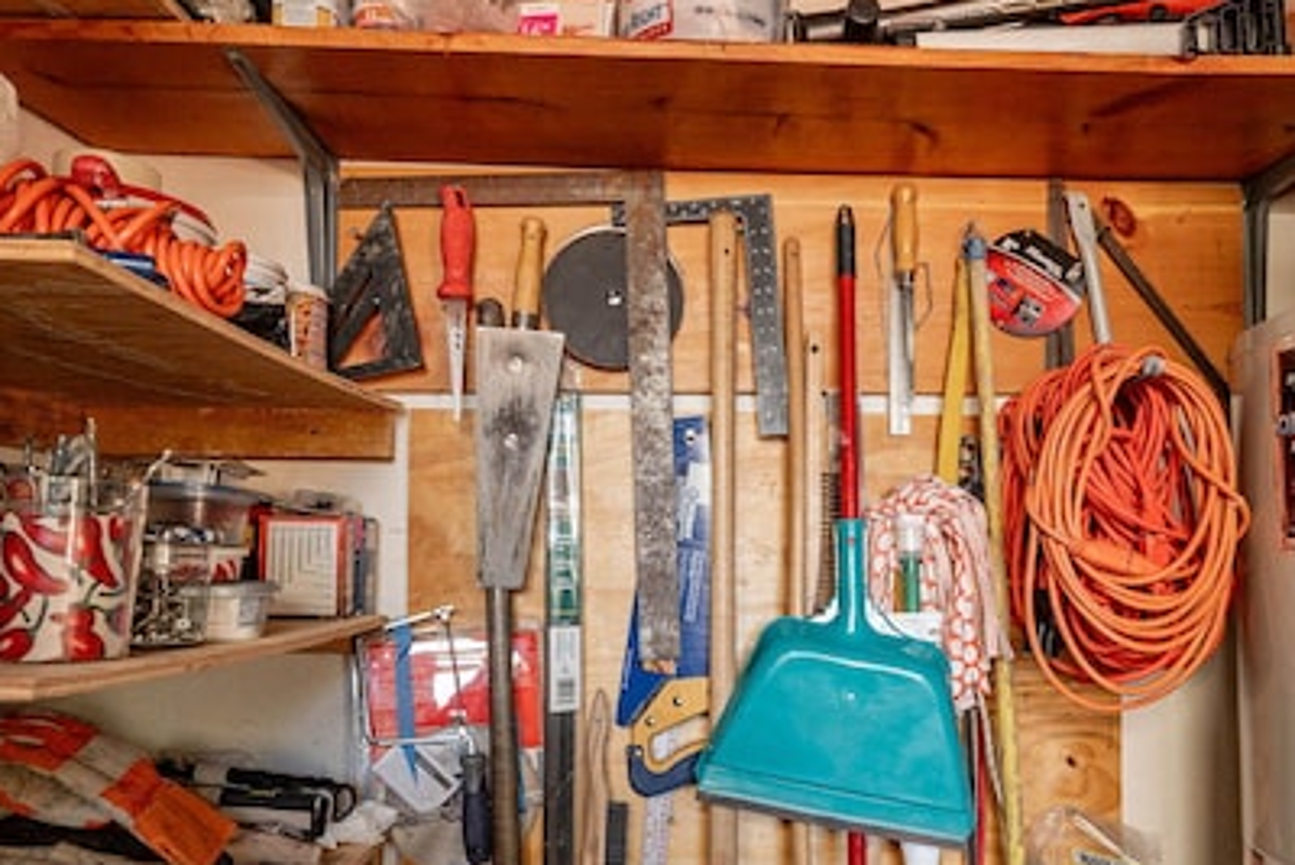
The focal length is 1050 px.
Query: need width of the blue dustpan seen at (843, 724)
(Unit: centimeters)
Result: about 31.0 cm
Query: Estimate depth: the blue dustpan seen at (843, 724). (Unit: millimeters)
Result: about 1177 mm
